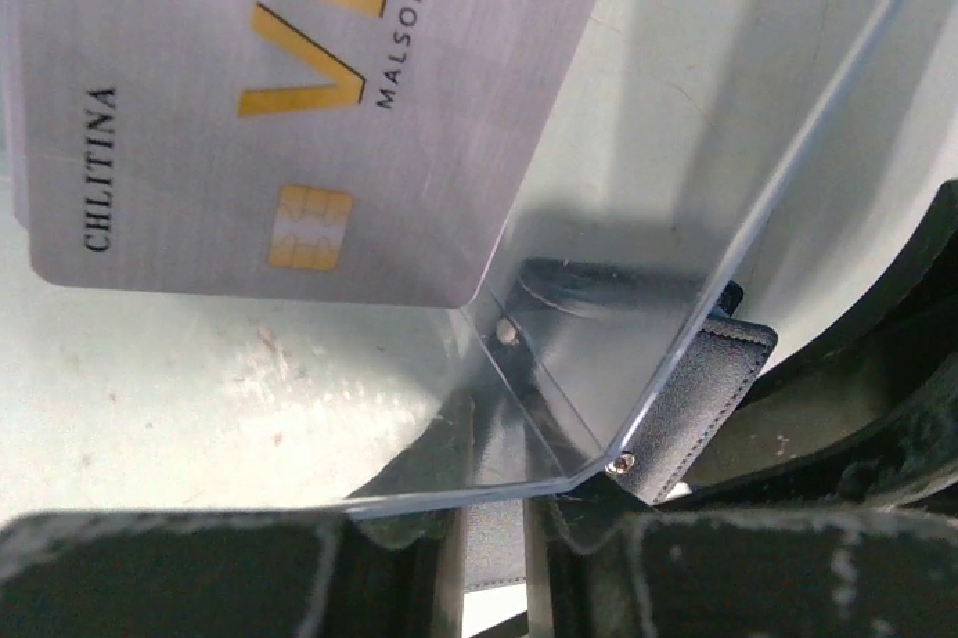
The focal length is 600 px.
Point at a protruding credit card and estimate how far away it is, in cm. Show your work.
Location: (278, 144)
Endpoints: (25, 153), (532, 153)
Span in the image = 532 - 25 = 507 px
Physical span ≈ 6.7 cm
Distance = focal length · physical span / span in the image = 600 · 6.7 / 507 = 7.9 cm
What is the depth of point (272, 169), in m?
0.080
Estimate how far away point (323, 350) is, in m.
0.123
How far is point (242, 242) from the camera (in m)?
0.085
